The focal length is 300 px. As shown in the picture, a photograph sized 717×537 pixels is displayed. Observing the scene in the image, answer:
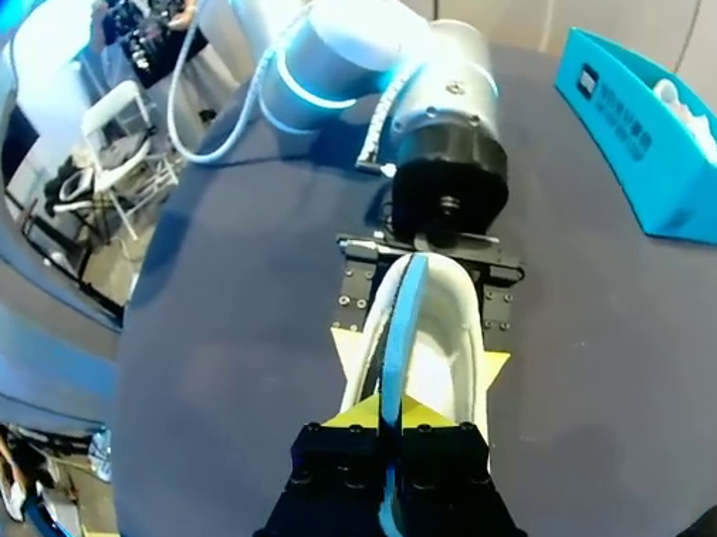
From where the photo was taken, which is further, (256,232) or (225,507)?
(256,232)

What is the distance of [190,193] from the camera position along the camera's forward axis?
36.7 centimetres

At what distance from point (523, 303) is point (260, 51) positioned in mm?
374

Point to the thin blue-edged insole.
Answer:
(396, 327)

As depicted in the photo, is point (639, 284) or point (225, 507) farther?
point (639, 284)

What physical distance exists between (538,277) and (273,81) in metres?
0.327

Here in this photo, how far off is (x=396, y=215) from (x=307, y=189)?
16.8 centimetres

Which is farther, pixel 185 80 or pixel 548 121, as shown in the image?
pixel 185 80

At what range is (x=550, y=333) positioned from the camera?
0.213 meters

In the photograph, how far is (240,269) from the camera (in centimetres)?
28.9

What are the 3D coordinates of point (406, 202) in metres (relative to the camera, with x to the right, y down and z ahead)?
(0.028, -0.040, 0.175)

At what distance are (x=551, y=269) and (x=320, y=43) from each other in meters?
0.293

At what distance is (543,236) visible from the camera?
25.8 cm

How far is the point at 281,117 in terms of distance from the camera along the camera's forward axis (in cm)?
29.2

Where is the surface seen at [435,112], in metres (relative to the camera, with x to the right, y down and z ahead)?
(0.056, -0.121, 0.202)

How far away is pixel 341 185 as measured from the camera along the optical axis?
32.3cm

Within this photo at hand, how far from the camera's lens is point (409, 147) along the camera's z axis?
0.153 meters

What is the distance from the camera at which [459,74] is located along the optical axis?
0.682 feet
